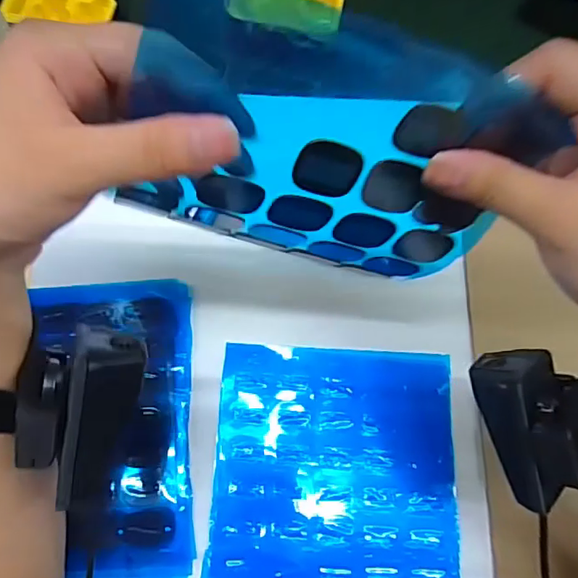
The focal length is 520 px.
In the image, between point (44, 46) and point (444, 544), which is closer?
point (44, 46)

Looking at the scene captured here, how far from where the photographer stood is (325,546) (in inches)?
12.15

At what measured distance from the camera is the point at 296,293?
368 mm

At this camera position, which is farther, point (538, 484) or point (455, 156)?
point (538, 484)

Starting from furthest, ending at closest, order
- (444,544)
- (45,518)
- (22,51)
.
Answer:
1. (444,544)
2. (45,518)
3. (22,51)

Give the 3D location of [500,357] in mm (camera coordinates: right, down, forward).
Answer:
(95, 32, 244)

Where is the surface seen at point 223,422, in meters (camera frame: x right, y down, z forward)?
(-0.043, 0.087, 0.325)

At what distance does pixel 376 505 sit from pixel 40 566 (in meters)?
0.20

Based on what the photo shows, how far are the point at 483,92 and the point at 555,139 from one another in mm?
37

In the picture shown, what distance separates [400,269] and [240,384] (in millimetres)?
141

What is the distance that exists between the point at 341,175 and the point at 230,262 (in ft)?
0.60

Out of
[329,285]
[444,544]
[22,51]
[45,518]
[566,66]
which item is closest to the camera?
[22,51]

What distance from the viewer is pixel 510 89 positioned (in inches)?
6.98

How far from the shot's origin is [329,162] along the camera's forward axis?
18.6 centimetres

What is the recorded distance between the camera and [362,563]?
1.007 feet

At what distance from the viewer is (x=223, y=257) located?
14.17 inches

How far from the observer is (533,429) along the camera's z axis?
223 millimetres

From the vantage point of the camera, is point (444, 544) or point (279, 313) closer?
point (444, 544)

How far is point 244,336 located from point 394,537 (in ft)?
0.53

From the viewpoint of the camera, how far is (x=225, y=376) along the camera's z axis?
334 mm

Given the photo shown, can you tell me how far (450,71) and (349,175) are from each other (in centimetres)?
4.4

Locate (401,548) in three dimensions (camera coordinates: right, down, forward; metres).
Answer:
(0.068, 0.159, 0.313)

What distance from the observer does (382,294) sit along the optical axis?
35.9cm
